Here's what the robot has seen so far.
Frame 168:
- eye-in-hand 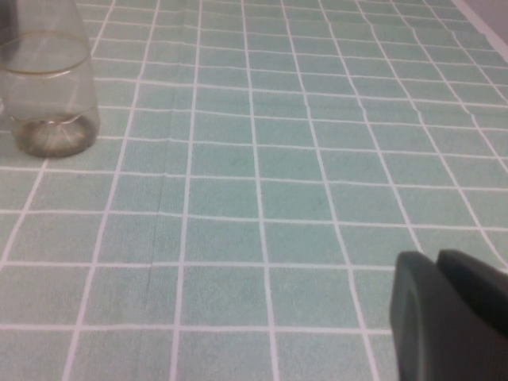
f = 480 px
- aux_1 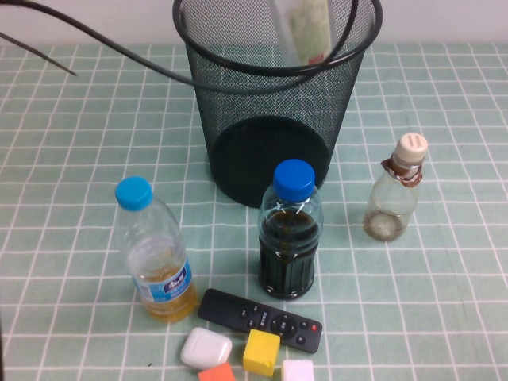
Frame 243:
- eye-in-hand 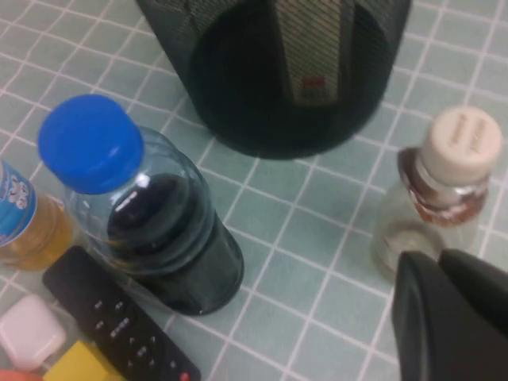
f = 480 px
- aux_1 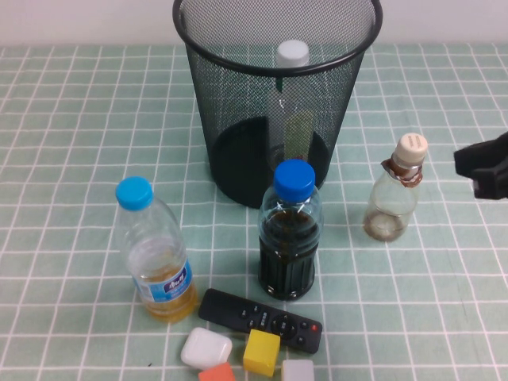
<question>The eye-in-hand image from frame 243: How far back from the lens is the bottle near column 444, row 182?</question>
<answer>~25.3 cm</answer>
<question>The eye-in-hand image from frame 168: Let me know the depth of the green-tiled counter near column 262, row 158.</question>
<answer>~36.4 cm</answer>
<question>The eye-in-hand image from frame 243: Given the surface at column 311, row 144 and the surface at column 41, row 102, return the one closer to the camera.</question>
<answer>the surface at column 311, row 144</answer>
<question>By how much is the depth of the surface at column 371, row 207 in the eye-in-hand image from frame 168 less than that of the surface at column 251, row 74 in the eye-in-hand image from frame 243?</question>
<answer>9.6 cm</answer>
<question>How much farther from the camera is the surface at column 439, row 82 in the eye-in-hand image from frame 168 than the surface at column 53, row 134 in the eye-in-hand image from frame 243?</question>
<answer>25.4 cm</answer>
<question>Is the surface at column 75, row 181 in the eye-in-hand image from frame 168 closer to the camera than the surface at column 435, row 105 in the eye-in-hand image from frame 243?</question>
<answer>yes</answer>
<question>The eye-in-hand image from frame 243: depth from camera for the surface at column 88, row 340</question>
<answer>~39.5 cm</answer>
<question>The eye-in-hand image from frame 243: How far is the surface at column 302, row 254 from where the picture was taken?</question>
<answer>~40.6 cm</answer>
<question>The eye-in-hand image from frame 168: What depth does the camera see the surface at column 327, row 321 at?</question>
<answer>~26.2 cm</answer>
